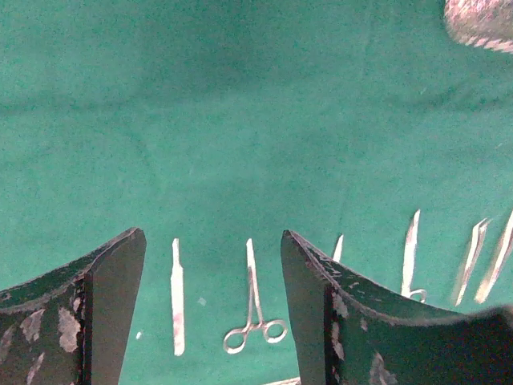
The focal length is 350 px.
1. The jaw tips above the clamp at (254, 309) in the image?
Yes.
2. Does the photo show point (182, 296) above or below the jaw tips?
Below.
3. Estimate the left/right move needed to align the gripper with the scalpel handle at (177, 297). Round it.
4 cm left.
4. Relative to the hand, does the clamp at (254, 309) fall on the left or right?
Right.
